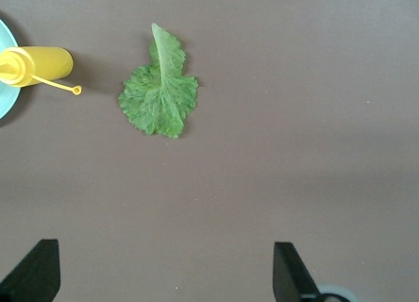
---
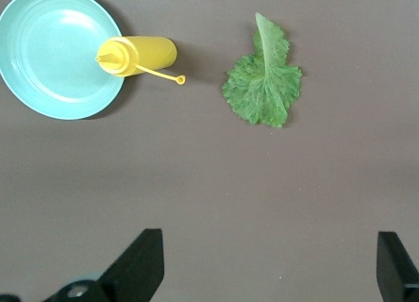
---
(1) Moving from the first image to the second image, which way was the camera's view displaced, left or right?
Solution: left
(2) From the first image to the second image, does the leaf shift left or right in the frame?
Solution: right
